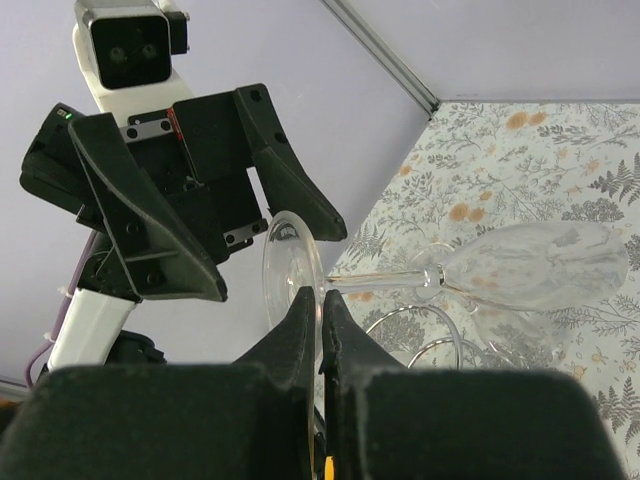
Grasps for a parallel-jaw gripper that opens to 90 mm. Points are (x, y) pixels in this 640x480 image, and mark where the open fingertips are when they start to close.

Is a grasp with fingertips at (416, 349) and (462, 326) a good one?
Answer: Yes

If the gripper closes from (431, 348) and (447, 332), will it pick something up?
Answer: No

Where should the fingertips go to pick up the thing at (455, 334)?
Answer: [[433, 357], [446, 305]]

